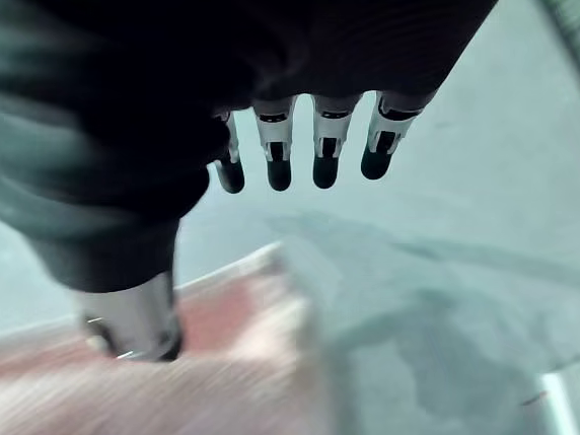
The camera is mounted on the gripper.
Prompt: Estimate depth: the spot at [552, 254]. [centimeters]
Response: 35.2 cm

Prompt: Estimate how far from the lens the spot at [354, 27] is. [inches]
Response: 2.7 in

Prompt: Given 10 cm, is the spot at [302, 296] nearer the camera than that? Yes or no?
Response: no

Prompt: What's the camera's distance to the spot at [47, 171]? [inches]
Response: 1.9 in

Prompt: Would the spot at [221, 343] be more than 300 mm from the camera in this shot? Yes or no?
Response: no

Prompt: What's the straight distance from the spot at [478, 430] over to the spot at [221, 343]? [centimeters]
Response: 19.8 cm

